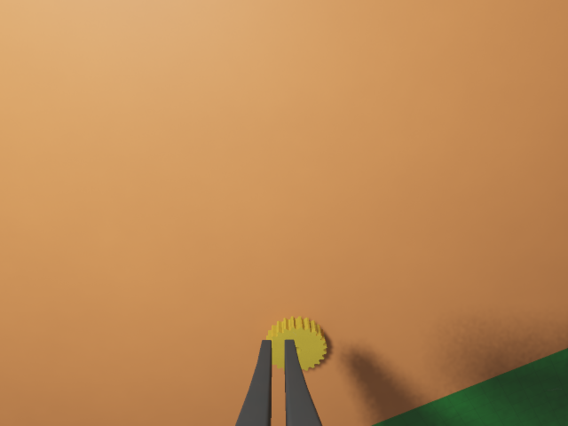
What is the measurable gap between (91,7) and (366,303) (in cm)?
21.8

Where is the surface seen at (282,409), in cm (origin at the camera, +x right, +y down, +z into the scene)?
(-0.1, 15.4, 26.6)

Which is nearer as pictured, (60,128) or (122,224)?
(60,128)

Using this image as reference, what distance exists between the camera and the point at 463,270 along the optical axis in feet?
0.707

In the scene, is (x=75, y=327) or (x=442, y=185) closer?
(x=442, y=185)

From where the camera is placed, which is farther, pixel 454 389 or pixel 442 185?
pixel 454 389

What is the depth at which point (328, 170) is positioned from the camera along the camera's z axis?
185 mm

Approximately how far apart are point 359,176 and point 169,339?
167mm

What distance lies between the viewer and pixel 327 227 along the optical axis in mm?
200

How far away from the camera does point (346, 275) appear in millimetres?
215

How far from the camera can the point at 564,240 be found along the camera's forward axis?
0.209 meters

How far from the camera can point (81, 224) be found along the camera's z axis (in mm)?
194

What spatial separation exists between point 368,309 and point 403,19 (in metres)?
0.169

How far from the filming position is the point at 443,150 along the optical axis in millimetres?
182

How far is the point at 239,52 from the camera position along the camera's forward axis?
160 millimetres

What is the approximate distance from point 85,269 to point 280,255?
119 millimetres

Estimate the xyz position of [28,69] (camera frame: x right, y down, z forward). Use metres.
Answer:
(-0.120, -0.068, 0.160)
